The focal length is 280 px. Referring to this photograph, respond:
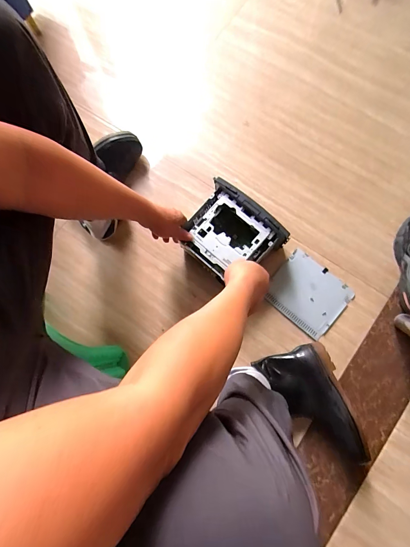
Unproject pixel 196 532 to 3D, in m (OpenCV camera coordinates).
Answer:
(-0.006, 0.180, 0.185)

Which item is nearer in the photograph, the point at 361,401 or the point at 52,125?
the point at 52,125

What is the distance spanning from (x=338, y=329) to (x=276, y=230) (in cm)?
29.1

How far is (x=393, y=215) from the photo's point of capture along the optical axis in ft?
2.406

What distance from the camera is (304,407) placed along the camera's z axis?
0.570 metres

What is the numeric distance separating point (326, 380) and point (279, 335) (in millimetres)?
142

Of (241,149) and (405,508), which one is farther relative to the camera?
(241,149)

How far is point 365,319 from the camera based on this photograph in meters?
0.674

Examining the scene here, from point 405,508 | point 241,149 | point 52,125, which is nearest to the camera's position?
point 52,125

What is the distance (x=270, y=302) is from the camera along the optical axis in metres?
0.681

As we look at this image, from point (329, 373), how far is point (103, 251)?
0.619 metres

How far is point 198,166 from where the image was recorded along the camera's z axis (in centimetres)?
78.6

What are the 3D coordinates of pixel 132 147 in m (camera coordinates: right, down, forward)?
(-0.190, -0.327, 0.742)

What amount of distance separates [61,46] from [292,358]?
1.018 m

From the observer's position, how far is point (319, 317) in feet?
2.214

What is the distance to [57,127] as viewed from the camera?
1.342 ft

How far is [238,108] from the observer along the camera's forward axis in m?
0.818

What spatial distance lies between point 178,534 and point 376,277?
70.6 centimetres

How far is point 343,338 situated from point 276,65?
2.744 ft

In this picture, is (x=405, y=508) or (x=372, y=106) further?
(x=372, y=106)

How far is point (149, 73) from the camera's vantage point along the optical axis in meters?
0.920

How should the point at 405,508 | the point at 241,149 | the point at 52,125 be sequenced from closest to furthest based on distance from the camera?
1. the point at 52,125
2. the point at 405,508
3. the point at 241,149

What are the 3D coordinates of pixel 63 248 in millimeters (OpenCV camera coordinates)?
(-372, -65, 740)
